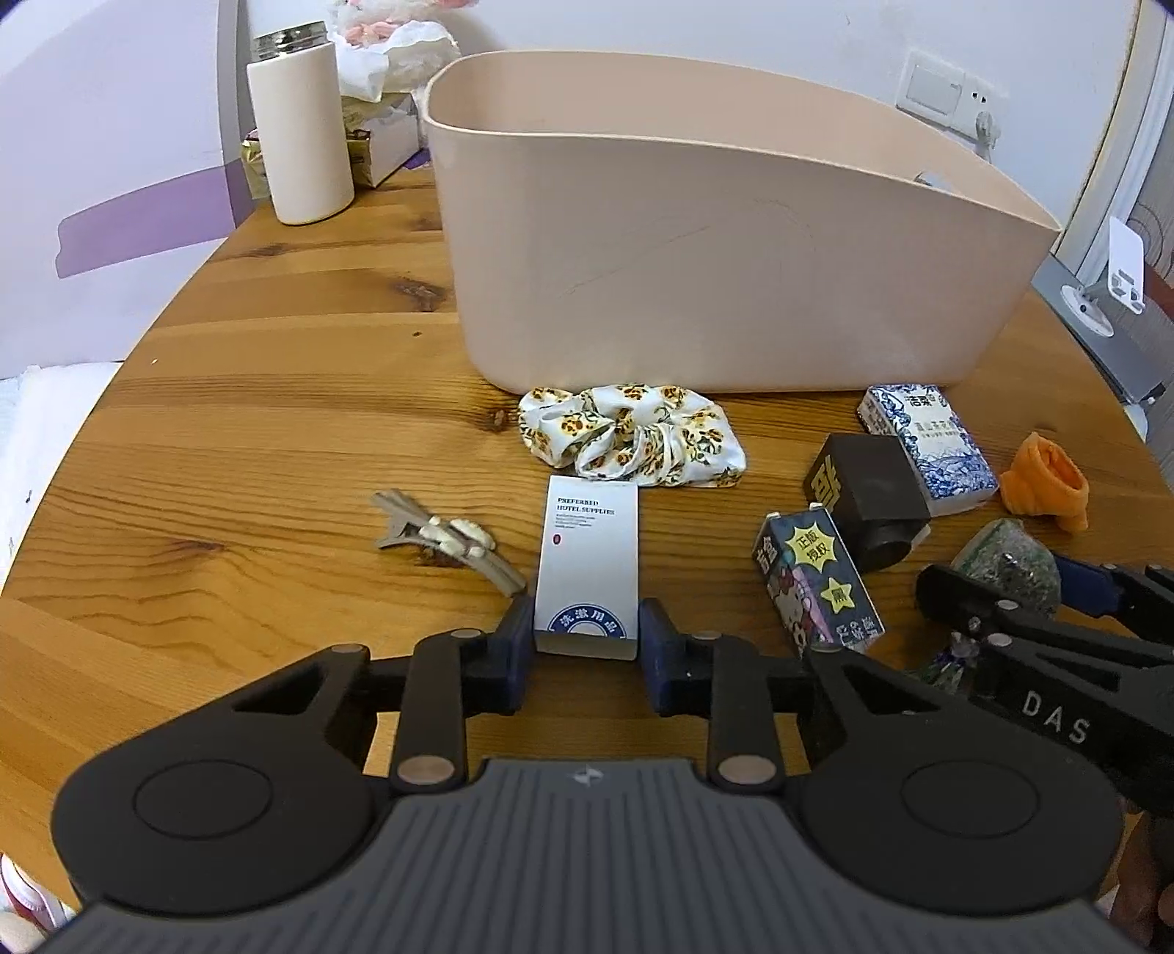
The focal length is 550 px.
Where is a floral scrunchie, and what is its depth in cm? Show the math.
Location: (666, 435)
Endpoints: (520, 433), (735, 436)
Apparent span = √((735 - 520)² + (436 - 433)²) = 215 px
Actual span ≈ 8.0 cm
Depth = focal length · actual span / apparent span = 550 · 8.0 / 215 = 20.5 cm
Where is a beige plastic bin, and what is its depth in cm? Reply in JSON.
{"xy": [706, 227], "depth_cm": 15.7}
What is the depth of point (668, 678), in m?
0.099
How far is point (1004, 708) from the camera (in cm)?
10.2
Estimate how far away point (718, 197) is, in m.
0.148
